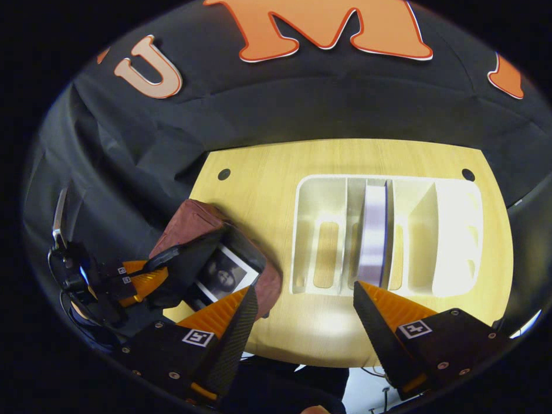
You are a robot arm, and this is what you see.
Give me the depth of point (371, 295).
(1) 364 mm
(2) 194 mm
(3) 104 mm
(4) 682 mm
(3) 104 mm
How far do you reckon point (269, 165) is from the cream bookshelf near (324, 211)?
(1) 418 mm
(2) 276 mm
(2) 276 mm
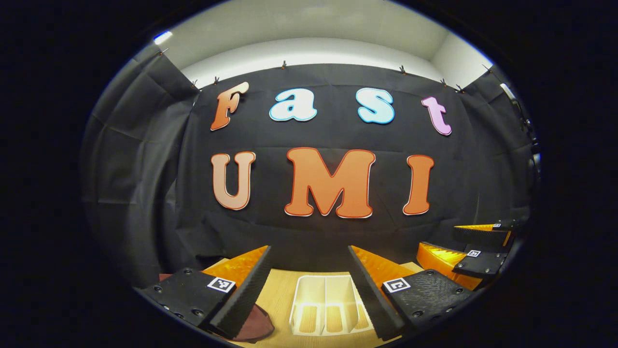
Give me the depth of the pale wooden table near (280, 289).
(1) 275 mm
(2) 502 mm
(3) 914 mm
(2) 502 mm
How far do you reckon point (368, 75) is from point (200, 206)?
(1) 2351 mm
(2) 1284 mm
(2) 1284 mm
